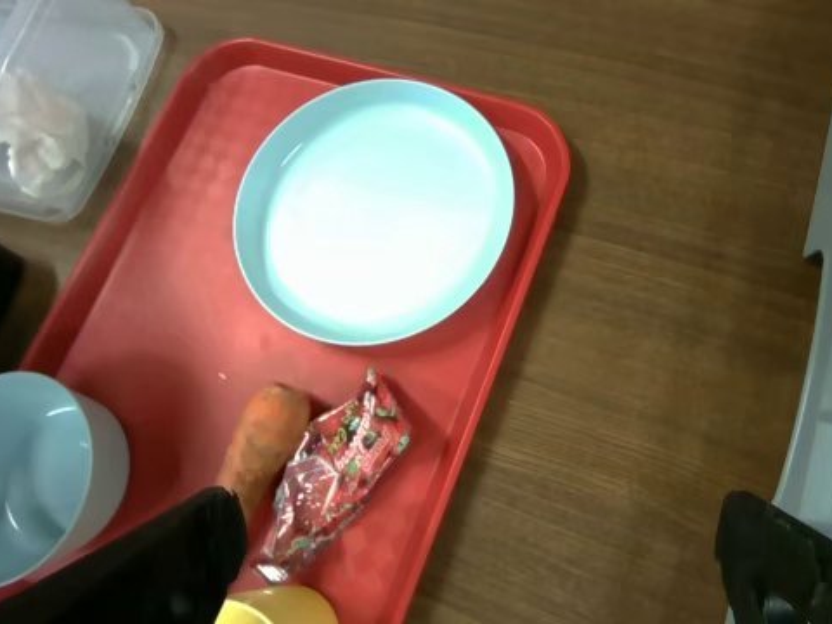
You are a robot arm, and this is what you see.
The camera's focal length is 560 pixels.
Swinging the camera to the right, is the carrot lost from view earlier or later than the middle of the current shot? Earlier.
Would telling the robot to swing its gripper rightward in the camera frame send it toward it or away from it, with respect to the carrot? Away from it.
